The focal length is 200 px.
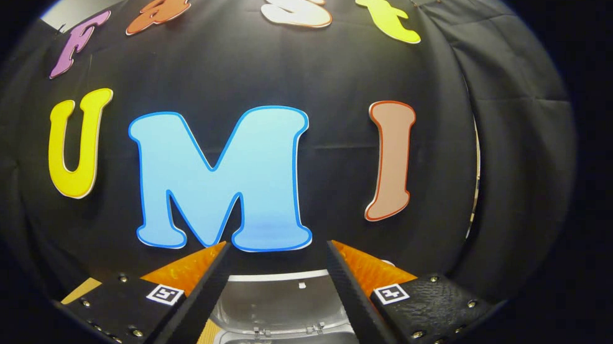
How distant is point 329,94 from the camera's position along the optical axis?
36.1 centimetres

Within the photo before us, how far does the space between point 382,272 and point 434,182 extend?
512 millimetres

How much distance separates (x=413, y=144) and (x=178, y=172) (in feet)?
1.706

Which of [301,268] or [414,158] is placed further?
[414,158]

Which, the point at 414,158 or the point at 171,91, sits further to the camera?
the point at 414,158

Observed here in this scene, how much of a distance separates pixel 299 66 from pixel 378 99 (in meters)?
0.188

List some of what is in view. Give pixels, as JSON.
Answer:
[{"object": "lid", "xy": [280, 304]}]

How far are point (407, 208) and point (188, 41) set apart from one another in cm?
71.9

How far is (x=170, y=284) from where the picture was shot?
0.229 ft

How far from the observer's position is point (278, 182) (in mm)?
330

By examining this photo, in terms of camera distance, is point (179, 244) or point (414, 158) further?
point (414, 158)

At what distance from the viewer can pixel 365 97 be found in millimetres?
382

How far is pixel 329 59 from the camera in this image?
362 mm

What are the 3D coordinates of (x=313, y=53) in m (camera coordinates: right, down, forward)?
(0.024, -0.289, 0.353)

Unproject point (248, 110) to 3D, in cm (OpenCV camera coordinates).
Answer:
(-9.8, -12.2, 31.6)

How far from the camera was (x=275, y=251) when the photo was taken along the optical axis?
0.355 metres

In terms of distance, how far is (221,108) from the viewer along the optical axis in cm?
31.1

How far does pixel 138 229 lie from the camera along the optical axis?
0.903 feet
